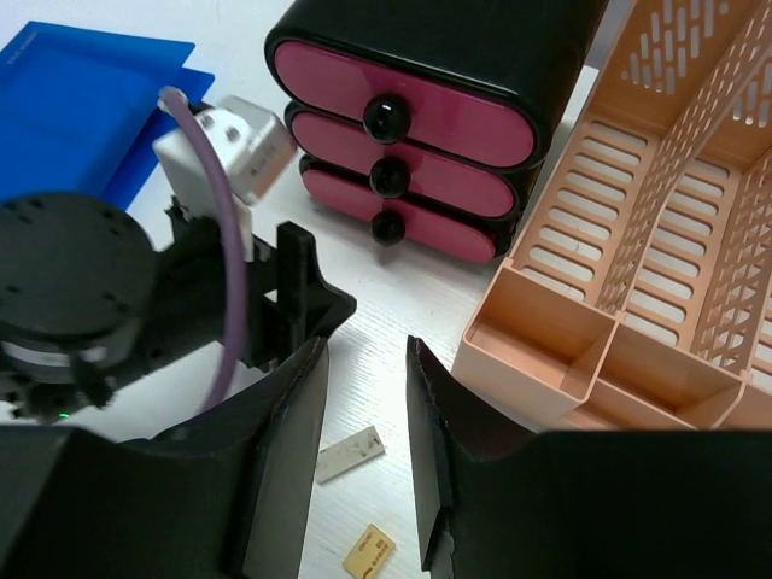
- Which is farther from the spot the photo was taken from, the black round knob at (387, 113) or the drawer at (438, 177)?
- The drawer
